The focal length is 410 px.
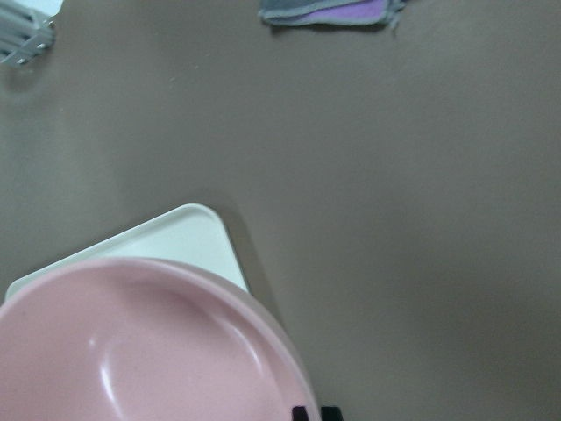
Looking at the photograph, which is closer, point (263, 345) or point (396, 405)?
point (263, 345)

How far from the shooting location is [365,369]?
1.145 ft

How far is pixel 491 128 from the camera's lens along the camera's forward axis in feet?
1.016

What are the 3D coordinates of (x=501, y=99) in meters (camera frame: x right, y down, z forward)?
(0.167, -0.083, 0.307)

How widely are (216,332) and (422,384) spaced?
0.697ft

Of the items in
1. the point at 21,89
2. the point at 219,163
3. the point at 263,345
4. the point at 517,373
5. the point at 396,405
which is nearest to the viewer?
the point at 263,345

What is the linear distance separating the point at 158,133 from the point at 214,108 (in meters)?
0.067

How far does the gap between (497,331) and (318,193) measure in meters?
0.178

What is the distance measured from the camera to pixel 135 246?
1.380ft

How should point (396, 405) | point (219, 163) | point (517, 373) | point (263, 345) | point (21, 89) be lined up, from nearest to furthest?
point (263, 345)
point (517, 373)
point (396, 405)
point (219, 163)
point (21, 89)

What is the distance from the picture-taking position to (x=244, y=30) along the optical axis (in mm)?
373

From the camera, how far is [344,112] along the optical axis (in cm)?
34.6

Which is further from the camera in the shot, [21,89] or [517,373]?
[21,89]

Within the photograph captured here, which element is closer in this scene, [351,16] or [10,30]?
[351,16]

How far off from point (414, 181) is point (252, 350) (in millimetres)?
200

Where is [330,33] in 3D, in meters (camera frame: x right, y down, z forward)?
(0.042, -0.150, 0.347)

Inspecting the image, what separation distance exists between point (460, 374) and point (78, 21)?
505 millimetres

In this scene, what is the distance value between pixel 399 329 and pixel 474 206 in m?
0.117

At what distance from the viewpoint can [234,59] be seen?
1.238ft

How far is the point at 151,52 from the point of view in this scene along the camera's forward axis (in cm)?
40.7

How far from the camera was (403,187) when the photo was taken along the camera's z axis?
0.333 metres

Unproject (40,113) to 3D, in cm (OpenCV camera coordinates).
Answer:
(-27.2, -10.8, 45.7)

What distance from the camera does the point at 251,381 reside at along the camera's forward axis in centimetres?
20.1
